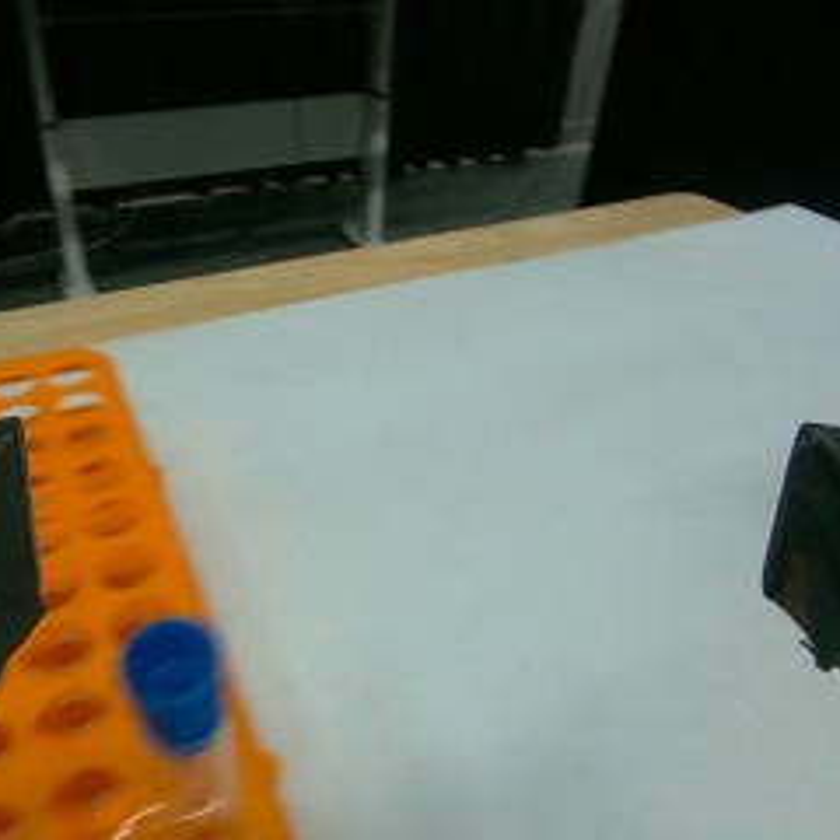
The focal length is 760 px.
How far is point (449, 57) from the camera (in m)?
2.283
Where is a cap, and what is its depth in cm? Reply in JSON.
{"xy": [173, 670], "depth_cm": 12.0}
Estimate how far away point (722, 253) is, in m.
0.539
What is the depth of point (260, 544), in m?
0.300
